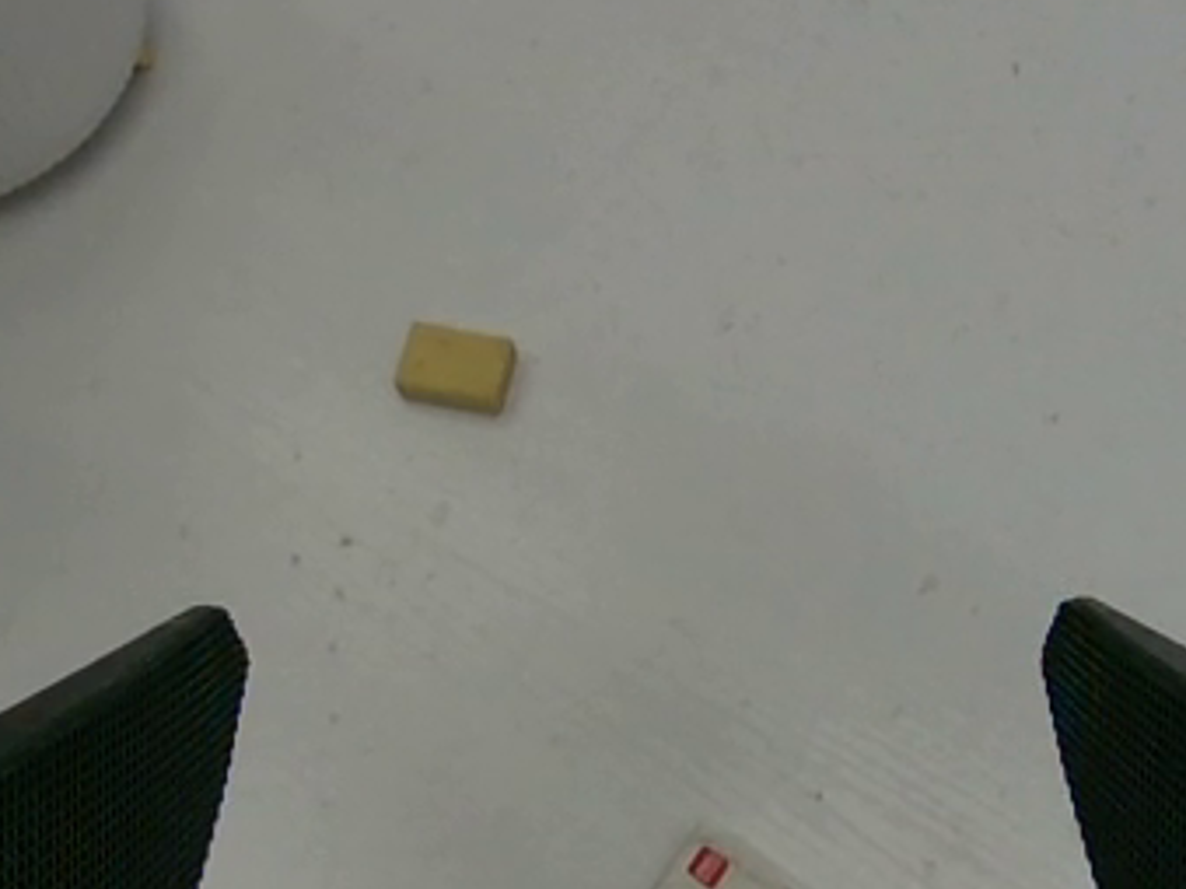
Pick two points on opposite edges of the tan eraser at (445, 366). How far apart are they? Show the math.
Physical size ≈ 3.6 cm
Endpoints: (398, 358), (512, 378)
Size in the image = √((512 − 398)² + (378 − 358)²) = 116 px
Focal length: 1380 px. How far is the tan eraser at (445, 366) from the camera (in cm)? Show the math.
Distance from the camera = focal length × physical size / size in the image = 1380 × 3.6 / 116 = 42.8 cm
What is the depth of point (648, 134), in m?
0.46
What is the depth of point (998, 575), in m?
0.39
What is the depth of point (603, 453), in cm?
41.5
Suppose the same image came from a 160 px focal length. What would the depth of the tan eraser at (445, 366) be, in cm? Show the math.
Distance from the camera = focal length × physical size / size in the image = 160 × 3.6 / 116 = 5.0 cm
